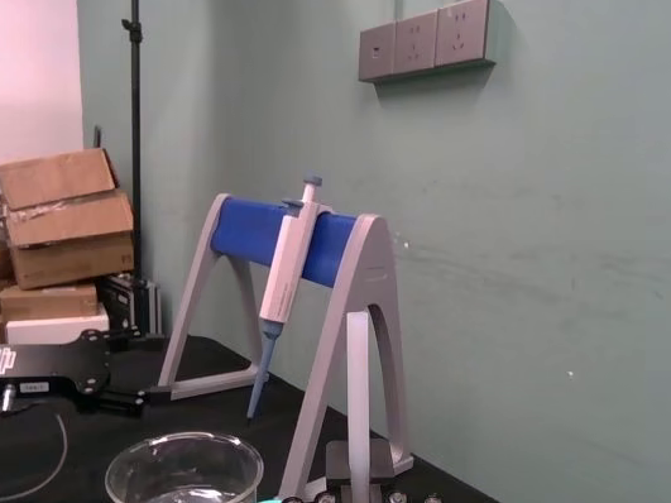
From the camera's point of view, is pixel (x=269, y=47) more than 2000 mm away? no
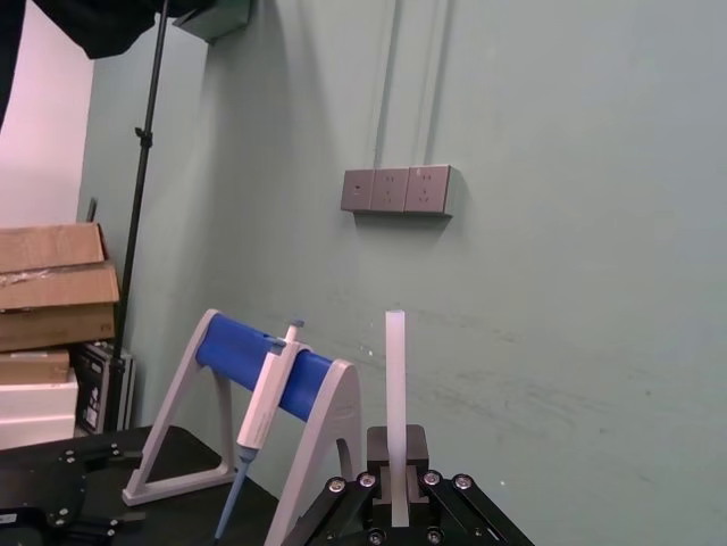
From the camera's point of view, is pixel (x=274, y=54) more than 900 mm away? yes
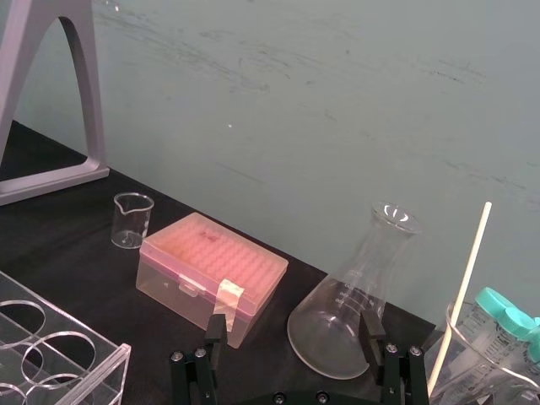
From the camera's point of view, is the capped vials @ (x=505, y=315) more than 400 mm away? no
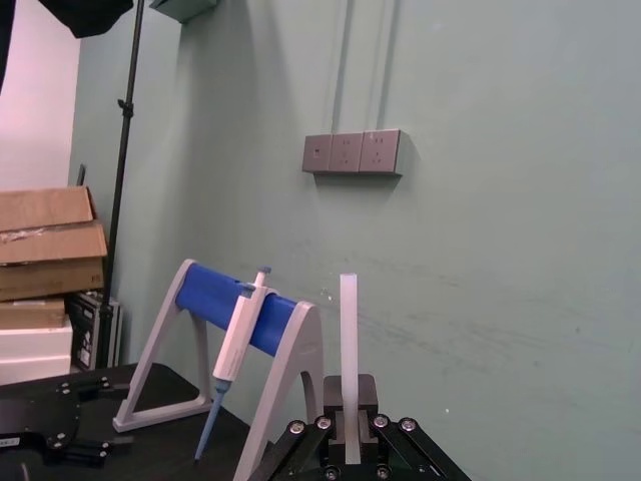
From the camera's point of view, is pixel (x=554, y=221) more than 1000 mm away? no
